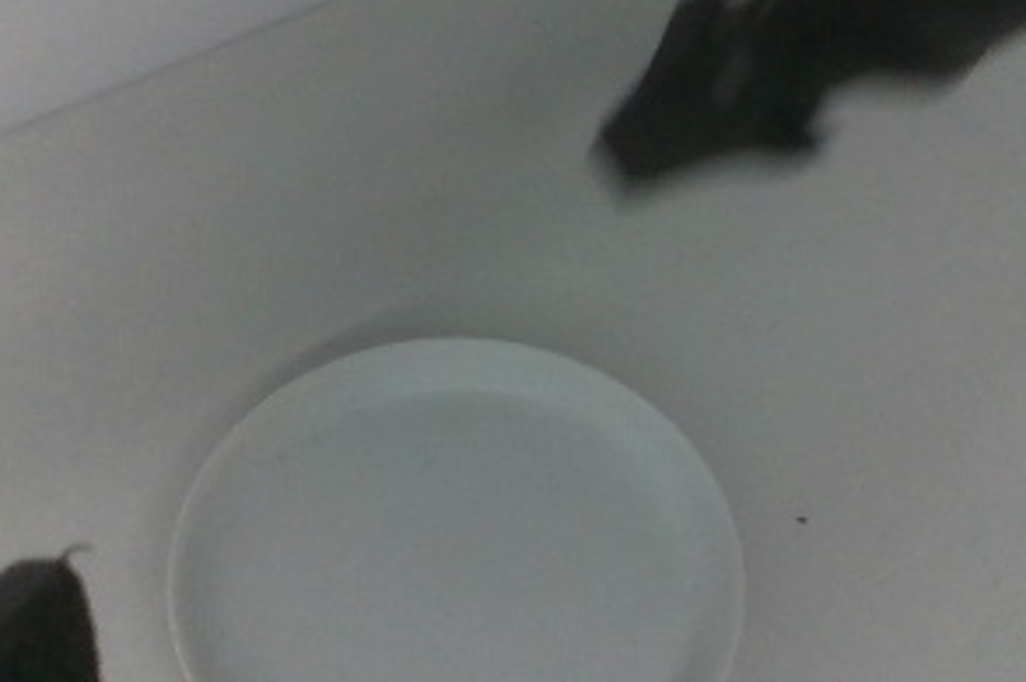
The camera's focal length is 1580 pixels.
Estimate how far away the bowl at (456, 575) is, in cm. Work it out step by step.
Physical size ≈ 19.3 cm
Edge pixels: (169, 592), (744, 592)
Size in the image = 744 − 169 = 575 px
Distance from the camera = focal length × physical size ÷ size in the image = 1580 × 19.3 ÷ 575 = 53.0 cm
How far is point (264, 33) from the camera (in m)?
0.74
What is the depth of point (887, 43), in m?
0.40
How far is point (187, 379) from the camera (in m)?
0.60
